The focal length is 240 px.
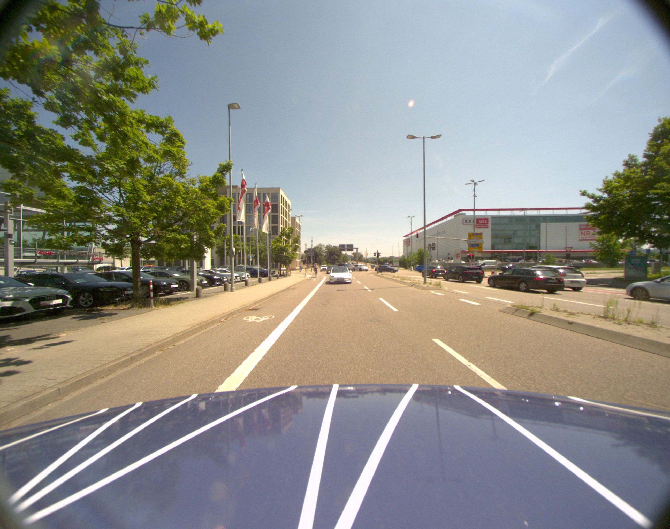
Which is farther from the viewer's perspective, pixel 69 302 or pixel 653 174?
pixel 653 174

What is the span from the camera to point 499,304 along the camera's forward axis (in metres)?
9.05

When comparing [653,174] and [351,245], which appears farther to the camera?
[351,245]

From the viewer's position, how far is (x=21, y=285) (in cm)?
776

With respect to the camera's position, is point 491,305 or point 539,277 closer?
point 491,305

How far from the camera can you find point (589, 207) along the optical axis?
24193mm

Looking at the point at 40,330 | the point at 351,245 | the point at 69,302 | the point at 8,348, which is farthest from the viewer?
the point at 351,245

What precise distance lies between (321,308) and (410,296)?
4.86 meters

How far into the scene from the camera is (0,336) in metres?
5.65

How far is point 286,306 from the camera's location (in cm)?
975

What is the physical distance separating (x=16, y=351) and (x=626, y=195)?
125 ft

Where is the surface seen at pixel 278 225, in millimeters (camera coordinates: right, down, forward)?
(-18416, -13411, 75324)

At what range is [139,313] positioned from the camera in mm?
7776

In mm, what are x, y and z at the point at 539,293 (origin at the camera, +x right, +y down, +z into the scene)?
(12225, 1552, 14174)

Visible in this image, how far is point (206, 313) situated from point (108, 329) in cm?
239

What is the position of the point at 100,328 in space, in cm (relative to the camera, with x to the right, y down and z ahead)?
(-604, 156, 603)

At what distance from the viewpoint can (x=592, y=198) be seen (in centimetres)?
2399

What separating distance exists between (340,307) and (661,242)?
32.7m

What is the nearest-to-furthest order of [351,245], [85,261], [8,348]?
[8,348] < [85,261] < [351,245]

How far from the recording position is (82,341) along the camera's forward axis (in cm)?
505

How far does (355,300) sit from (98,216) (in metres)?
9.20

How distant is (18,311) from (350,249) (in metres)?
56.0

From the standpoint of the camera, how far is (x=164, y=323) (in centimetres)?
664
